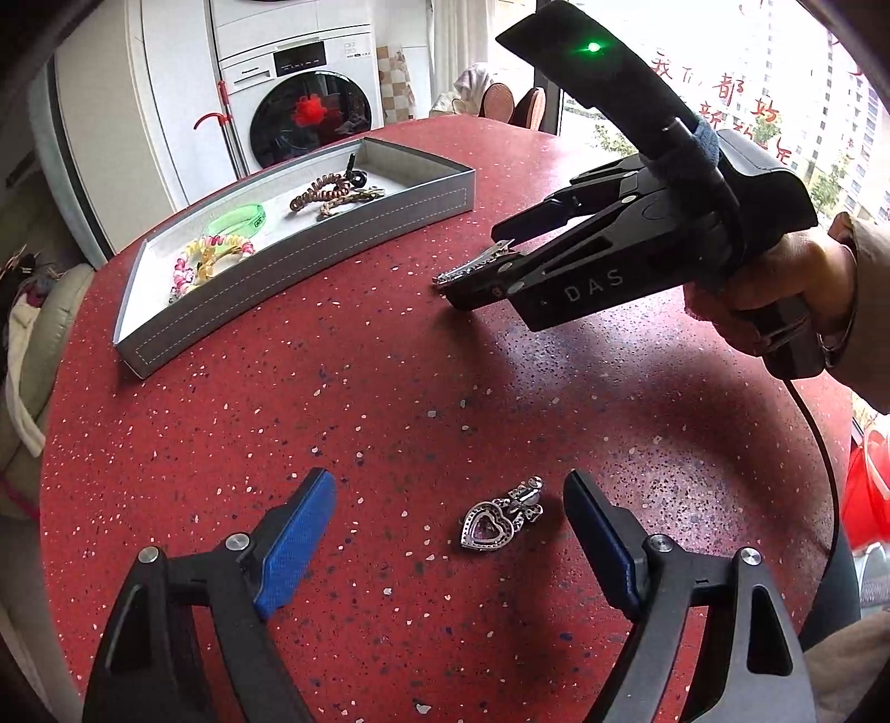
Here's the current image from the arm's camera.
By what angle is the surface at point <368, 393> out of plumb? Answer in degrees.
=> 90°
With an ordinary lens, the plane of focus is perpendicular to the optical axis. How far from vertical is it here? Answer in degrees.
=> 51°
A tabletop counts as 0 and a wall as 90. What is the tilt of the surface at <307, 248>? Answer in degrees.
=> 86°
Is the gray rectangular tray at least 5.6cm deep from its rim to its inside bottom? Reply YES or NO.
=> NO
